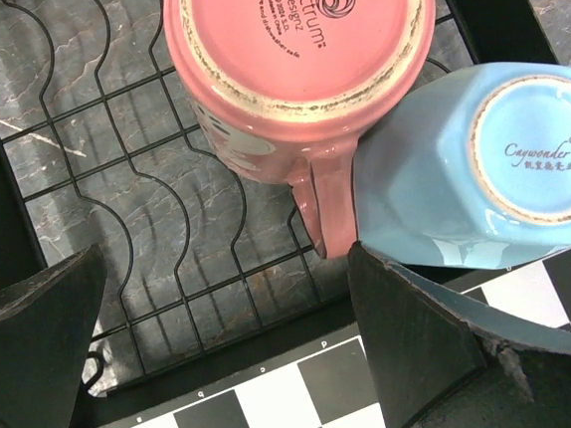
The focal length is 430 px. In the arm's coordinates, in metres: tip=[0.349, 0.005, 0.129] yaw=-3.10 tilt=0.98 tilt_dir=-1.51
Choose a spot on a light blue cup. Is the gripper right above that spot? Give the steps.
Light blue cup: at (493, 160)
Spot straight below the gripper: (232, 251)
Gap right in the image ≈ 0.083 m
Gap up in the image ≈ 0.030 m
Image right, in the arm's axes = (cos(yaw), sin(yaw)) = (cos(-3.10), sin(-3.10)) = (-0.999, -0.042)
Image up, in the arm's axes = (-sin(yaw), cos(yaw)) = (0.042, -0.999)
Move = gap right * image right + gap up * image up = 0.083 * (-0.999, -0.042) + 0.030 * (0.042, -0.999) = (-0.082, -0.033) m
Goal = tip + move = (0.349, 0.005) + (-0.082, -0.033) = (0.267, -0.028) m
Distance to move = sqrt((-0.082)^2 + (-0.033)^2) = 0.088 m
Lined up (within 0.02 m)? 0.088 >= 0.02, so no
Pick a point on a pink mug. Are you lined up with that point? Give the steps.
Pink mug: at (300, 40)
Spot straight below the gripper: (232, 251)
Gap right in the image ≈ 0.024 m
Gap up in the image ≈ 0.066 m
Image right, in the arm's axes = (cos(yaw), sin(yaw)) = (cos(-3.10), sin(-3.10)) = (-0.999, -0.042)
Image up, in the arm's axes = (-sin(yaw), cos(yaw)) = (0.042, -0.999)
Move = gap right * image right + gap up * image up = 0.024 * (-0.999, -0.042) + 0.066 * (0.042, -0.999) = (-0.021, -0.067) m
Goal = tip + move = (0.349, 0.005) + (-0.021, -0.067) = (0.328, -0.062) m
Distance to move = sqrt((-0.021)^2 + (-0.067)^2) = 0.070 m
Lined up (within 0.02 m)? 0.070 >= 0.02, so no
